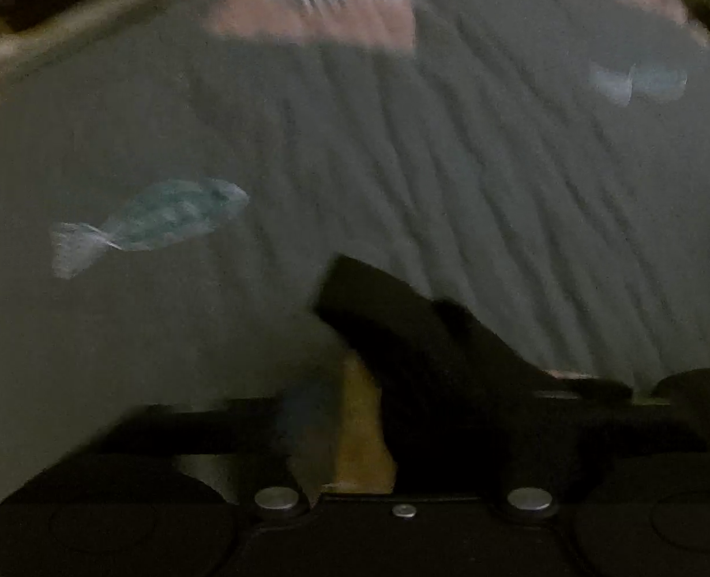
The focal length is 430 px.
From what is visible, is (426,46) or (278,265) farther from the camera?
(426,46)

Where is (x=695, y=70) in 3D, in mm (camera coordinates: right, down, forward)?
(460, -299, 396)

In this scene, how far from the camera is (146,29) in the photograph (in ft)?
1.284

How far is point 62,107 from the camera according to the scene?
13.77 inches

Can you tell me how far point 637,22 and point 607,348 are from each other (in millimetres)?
502

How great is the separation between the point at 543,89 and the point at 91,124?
1.443 ft

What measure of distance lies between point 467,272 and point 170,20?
1.418ft

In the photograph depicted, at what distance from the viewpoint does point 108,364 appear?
0.260m

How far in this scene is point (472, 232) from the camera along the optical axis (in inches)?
11.73

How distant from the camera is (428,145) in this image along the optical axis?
1.072ft

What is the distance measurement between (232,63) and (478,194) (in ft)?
0.863

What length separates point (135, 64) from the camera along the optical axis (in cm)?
36.9

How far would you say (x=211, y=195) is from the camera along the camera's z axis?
1.015ft

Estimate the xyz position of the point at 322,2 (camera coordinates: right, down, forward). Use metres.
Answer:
(-0.045, -0.314, 0.401)

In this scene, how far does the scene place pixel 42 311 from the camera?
0.272 metres

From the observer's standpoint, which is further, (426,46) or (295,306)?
(426,46)

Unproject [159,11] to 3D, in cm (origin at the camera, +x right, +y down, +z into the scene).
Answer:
(-24.8, -32.7, 40.4)

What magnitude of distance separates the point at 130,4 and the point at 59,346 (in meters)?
0.407

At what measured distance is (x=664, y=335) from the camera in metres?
0.266

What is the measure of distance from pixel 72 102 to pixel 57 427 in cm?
32.0
